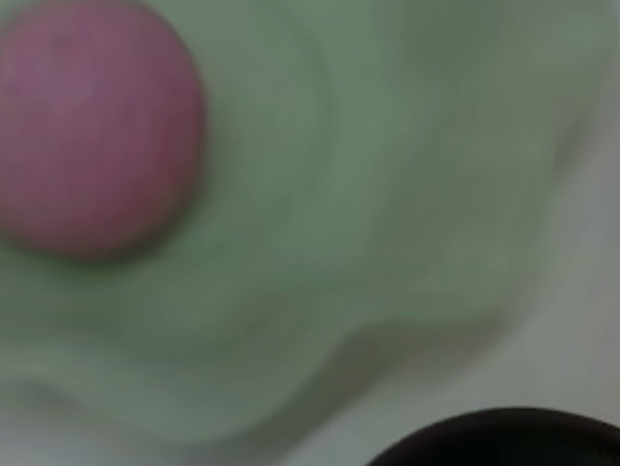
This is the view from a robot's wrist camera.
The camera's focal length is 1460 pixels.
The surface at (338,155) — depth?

about 39.4 cm

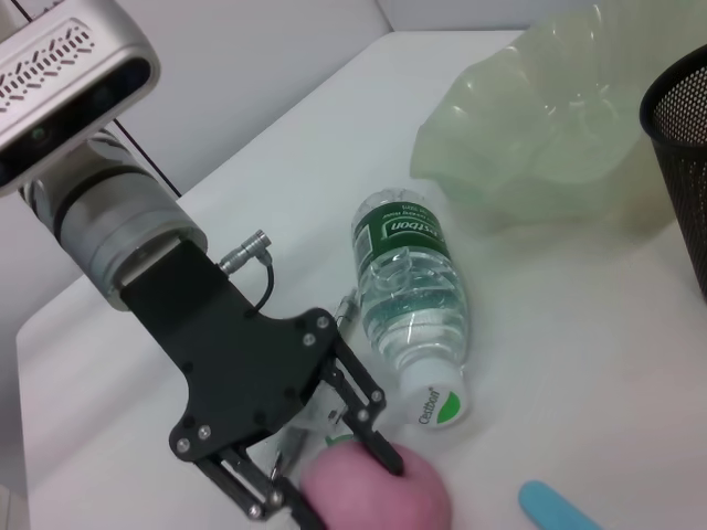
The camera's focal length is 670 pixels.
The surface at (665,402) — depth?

about 29.2 cm

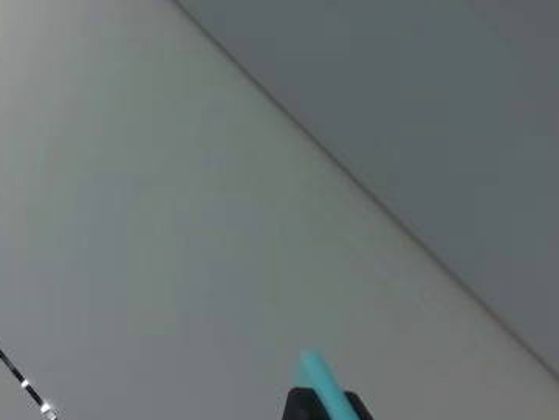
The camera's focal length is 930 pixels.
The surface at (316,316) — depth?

about 84.5 cm

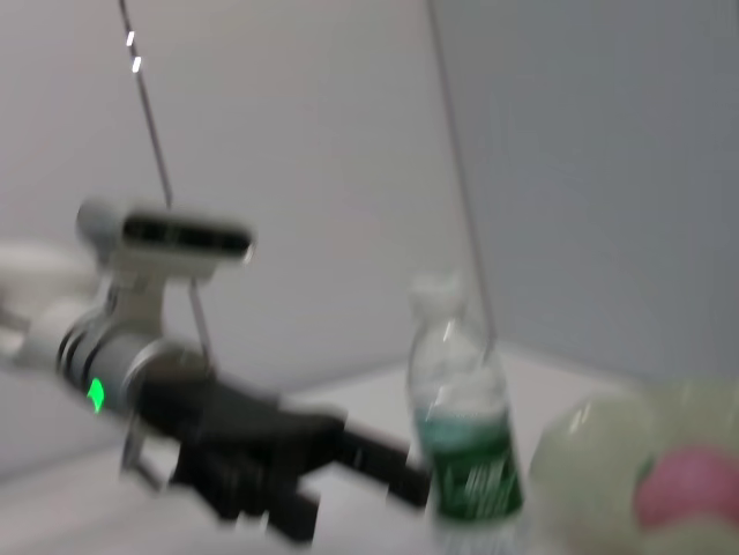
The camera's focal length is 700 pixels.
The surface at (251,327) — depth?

about 81.8 cm

